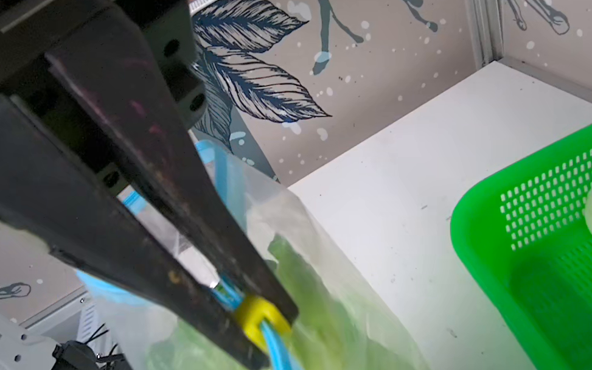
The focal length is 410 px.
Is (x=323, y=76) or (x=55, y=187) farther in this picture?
(x=323, y=76)

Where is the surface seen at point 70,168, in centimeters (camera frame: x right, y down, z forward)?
(-4.9, -0.3, 9.1)

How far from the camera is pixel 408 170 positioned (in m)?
0.623

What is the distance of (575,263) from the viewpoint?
0.415 m

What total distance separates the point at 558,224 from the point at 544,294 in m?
0.073

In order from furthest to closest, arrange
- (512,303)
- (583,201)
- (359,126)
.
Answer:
1. (359,126)
2. (583,201)
3. (512,303)

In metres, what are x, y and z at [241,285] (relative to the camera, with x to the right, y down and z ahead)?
(-0.014, 0.023, 0.103)

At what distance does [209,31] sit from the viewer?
24.96 inches

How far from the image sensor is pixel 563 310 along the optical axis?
39.0 cm

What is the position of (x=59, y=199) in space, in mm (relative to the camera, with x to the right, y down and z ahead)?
(-51, 3, 90)

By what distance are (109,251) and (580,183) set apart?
0.468m

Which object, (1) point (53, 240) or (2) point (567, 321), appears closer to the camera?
(1) point (53, 240)

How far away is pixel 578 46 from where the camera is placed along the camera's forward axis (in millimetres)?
596

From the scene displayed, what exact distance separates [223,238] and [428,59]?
0.744 meters

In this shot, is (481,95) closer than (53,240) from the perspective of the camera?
No

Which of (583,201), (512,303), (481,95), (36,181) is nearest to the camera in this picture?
(36,181)

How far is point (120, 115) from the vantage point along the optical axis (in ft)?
0.321

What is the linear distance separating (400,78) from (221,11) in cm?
34.1

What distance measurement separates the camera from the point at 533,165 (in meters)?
0.405

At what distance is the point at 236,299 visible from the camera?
0.347ft

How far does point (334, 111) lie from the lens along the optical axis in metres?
0.757

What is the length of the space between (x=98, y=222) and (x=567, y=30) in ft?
2.344

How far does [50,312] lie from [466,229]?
0.748 metres
